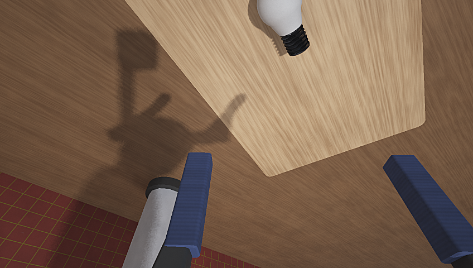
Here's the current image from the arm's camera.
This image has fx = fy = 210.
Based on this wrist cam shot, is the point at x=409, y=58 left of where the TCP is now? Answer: no
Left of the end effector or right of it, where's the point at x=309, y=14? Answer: right
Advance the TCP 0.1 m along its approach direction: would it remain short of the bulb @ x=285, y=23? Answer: yes
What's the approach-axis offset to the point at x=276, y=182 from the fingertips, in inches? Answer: 8.0 in
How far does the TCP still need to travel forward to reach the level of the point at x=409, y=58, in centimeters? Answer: 20.5 cm
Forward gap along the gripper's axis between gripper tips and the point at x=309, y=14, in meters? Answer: 0.205 m
